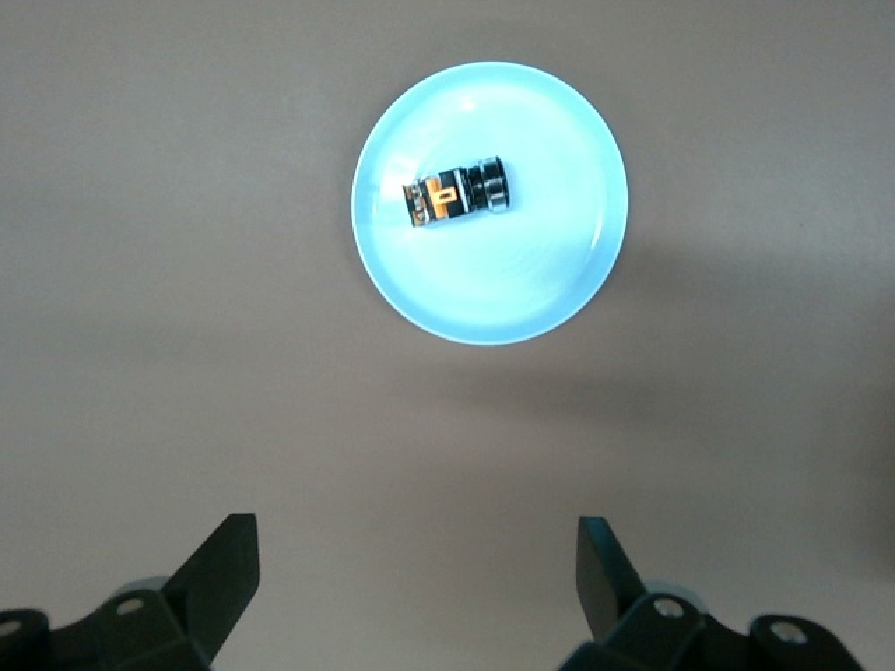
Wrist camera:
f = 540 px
| wrist image vertical delta from the gripper axis to the blue plate seen at (480, 278) (inches) | up 3.4 |
| fingertip plane to the blue plate seen at (480, 278) (inches) | 9.2 |
| the blue plate seen at (480, 278) L/R of the fingertips | right |
